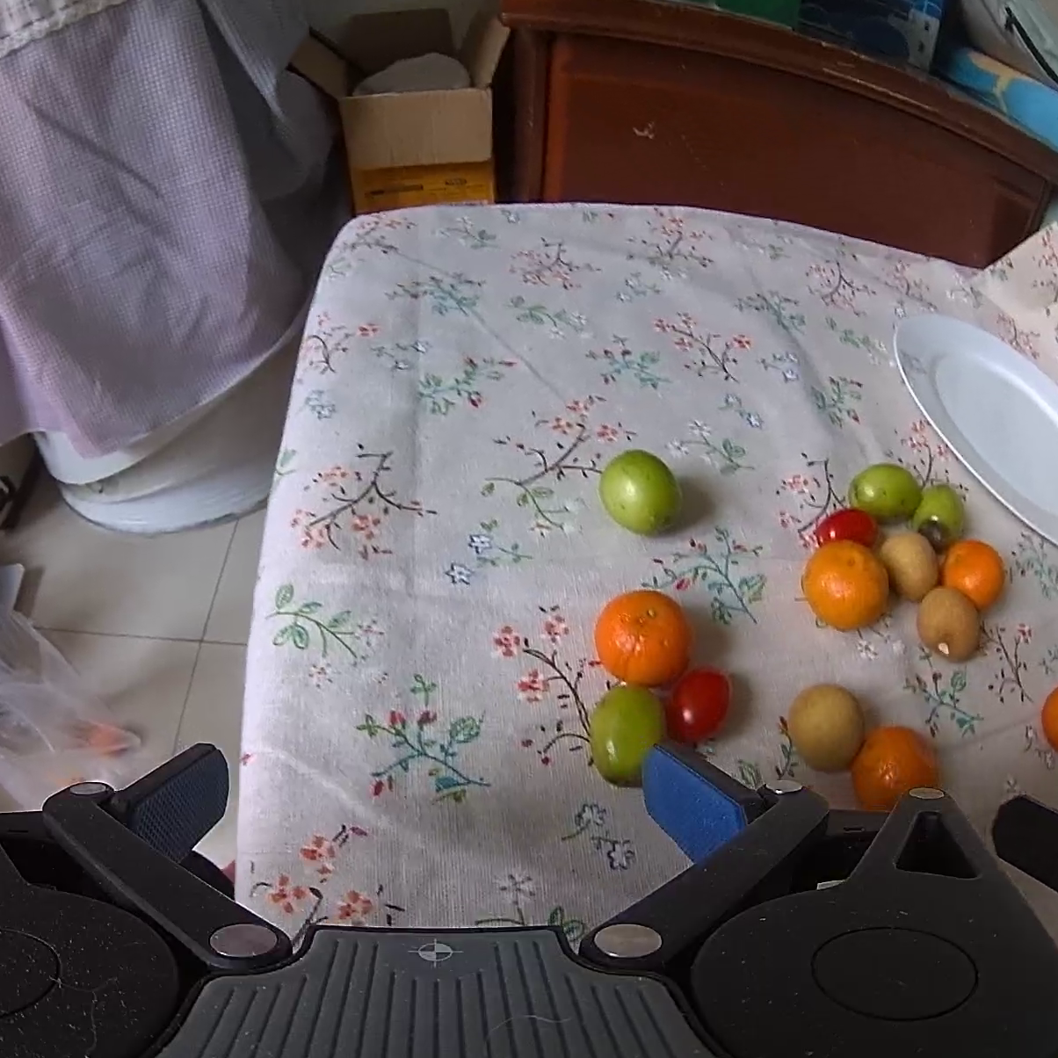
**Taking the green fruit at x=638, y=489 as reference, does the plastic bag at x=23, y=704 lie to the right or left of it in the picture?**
Left

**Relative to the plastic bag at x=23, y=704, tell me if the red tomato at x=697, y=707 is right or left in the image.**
Right

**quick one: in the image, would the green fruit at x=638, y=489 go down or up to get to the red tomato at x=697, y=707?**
Down

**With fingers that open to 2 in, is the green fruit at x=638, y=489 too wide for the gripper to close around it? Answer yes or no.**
No

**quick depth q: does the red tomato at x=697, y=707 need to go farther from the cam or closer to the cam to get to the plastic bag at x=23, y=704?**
Farther

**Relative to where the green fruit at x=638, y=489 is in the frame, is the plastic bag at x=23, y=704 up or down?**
Down

